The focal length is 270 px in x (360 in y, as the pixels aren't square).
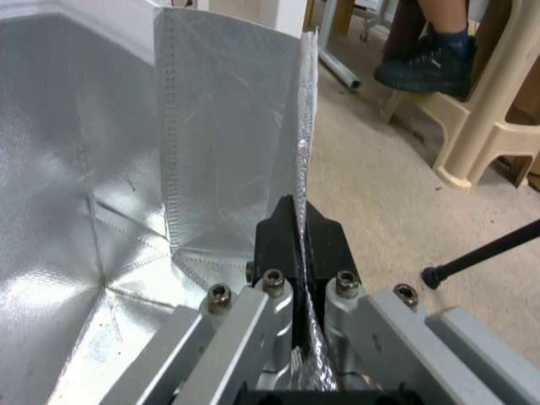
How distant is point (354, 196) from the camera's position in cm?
60.1

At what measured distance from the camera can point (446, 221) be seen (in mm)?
616

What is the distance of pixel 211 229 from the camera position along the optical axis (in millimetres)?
256

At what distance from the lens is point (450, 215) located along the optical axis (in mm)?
639

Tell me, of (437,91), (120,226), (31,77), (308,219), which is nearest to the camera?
(308,219)

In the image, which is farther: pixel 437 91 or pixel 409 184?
pixel 437 91

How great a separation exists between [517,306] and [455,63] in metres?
0.536

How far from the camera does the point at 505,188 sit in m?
0.846

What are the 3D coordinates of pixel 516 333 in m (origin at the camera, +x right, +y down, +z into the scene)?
(0.406, 0.162, 0.447)

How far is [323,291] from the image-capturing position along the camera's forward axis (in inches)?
3.74

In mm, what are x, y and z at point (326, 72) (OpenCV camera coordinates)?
(230, -406, 1129)

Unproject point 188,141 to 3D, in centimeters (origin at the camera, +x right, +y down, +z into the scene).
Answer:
(-6.5, -3.6, 21.5)

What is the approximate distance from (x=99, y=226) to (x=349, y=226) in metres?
0.421

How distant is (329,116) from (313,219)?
0.772 m

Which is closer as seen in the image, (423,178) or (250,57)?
(250,57)

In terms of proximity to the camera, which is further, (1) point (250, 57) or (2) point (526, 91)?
(2) point (526, 91)

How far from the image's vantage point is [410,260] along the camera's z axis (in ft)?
1.653

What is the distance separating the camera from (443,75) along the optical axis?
801 mm

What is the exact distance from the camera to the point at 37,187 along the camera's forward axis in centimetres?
20.4

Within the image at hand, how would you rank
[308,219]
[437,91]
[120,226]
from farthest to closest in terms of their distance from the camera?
[437,91] > [120,226] > [308,219]

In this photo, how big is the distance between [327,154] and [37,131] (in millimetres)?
587

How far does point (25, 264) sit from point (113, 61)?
13.2 centimetres

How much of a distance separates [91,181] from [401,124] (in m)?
0.966
